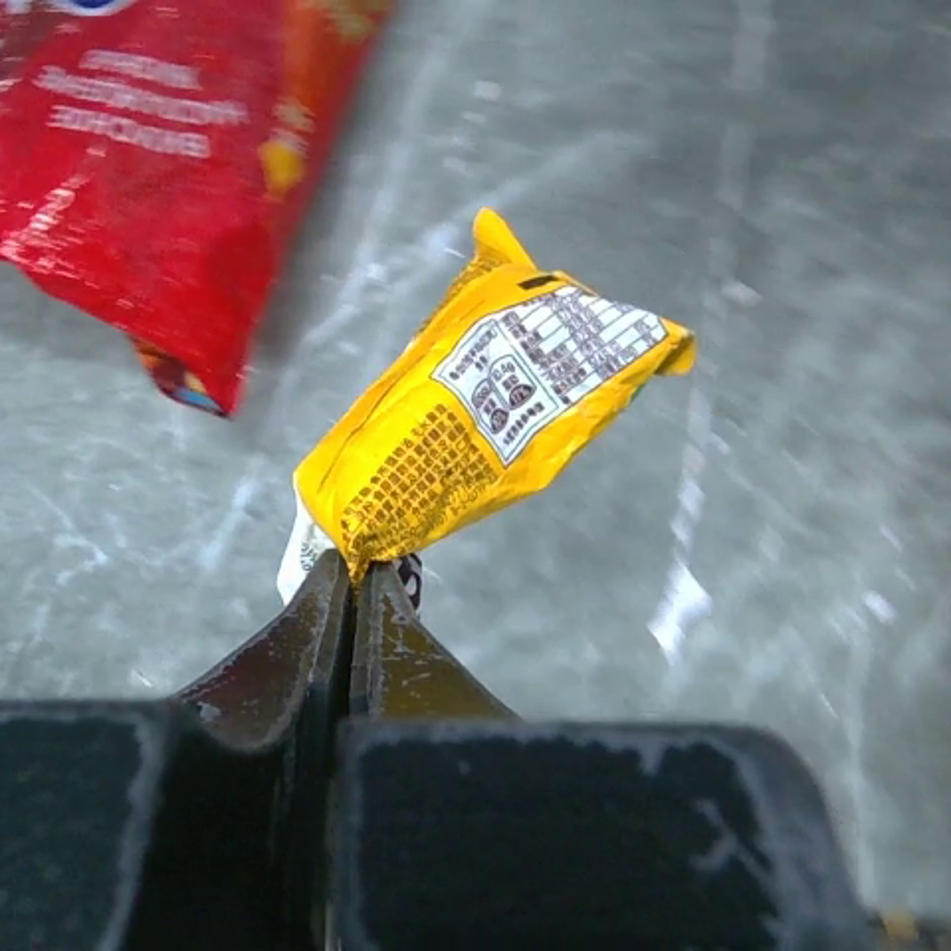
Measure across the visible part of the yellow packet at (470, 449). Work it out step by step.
Real span ≈ 6.4 cm
Opposite edges: (393, 559), (586, 288)
Span in the image = sqrt((586 - 393)^2 + (559 - 288)^2) = 333 px
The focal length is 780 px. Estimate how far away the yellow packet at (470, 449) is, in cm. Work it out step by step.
Distance from the camera = focal length * real span / span in the image = 780 * 6.4 / 333 = 15.0 cm
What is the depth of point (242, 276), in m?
0.265
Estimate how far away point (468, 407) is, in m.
0.140
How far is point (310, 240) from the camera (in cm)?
31.4
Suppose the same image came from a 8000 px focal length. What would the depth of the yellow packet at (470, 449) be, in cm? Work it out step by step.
Distance from the camera = focal length * real span / span in the image = 8000 * 6.4 / 333 = 153.8 cm
